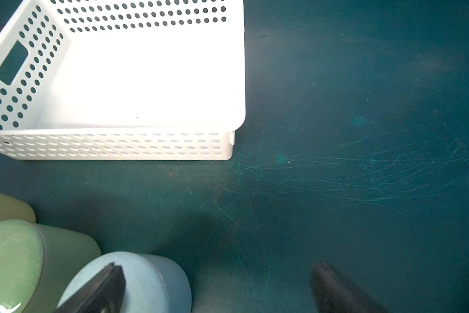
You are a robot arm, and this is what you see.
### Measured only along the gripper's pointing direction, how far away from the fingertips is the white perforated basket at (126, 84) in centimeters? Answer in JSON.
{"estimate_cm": 29.8}

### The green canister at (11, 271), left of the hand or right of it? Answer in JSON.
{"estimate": "left"}

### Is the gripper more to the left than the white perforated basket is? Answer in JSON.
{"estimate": false}

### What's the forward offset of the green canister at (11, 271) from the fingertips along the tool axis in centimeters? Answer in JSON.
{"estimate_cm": 3.9}

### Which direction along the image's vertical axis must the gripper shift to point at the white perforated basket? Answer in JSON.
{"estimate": "up"}

